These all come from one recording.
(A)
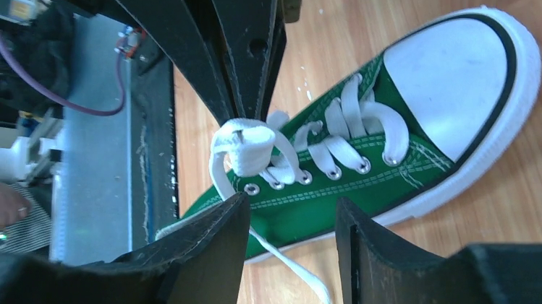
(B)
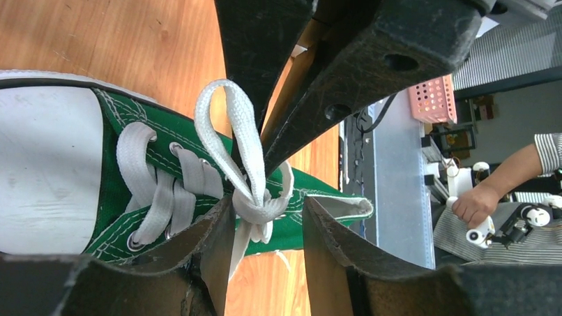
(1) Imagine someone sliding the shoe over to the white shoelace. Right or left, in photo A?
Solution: left
